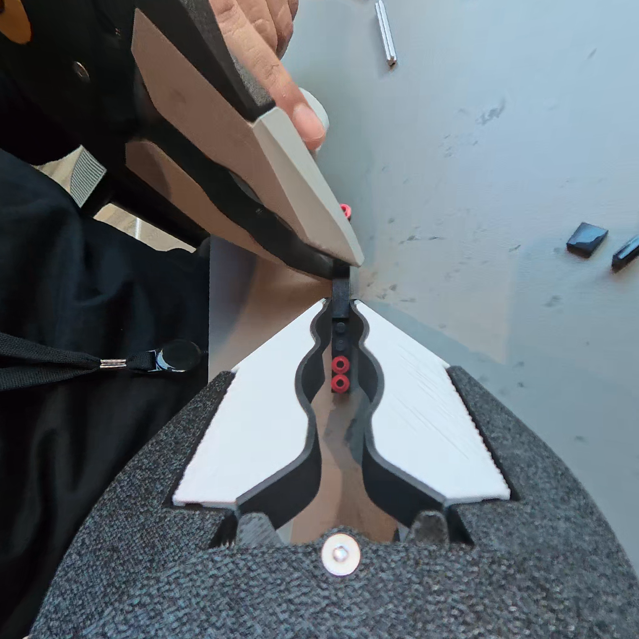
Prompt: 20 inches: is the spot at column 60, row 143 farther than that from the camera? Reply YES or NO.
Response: NO

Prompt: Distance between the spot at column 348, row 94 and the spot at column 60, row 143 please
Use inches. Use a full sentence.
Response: The straight-line distance between the spot at column 348, row 94 and the spot at column 60, row 143 is 11.3 inches.

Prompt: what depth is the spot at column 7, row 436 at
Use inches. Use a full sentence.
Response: The spot at column 7, row 436 is at a depth of 8.1 inches.

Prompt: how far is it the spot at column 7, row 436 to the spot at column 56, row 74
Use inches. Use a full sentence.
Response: The distance of the spot at column 7, row 436 from the spot at column 56, row 74 is about 7.6 inches.

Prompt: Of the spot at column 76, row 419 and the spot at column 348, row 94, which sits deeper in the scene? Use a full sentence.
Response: Comparing the spot at column 348, row 94 and the spot at column 76, row 419, the more distant object is the spot at column 76, row 419.

